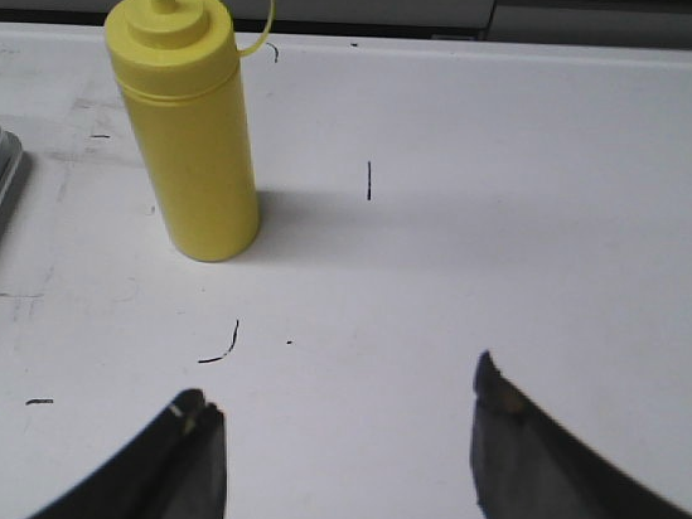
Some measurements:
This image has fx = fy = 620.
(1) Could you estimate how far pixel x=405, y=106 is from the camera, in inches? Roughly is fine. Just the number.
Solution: 20
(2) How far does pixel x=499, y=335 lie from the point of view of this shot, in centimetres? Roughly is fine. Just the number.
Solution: 39
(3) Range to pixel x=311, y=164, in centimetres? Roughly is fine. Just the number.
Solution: 47
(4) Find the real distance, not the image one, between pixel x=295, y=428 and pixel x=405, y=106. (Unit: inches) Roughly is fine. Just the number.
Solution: 11
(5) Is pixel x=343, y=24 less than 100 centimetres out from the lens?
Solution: Yes
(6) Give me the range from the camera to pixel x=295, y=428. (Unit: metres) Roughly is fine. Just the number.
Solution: 0.35
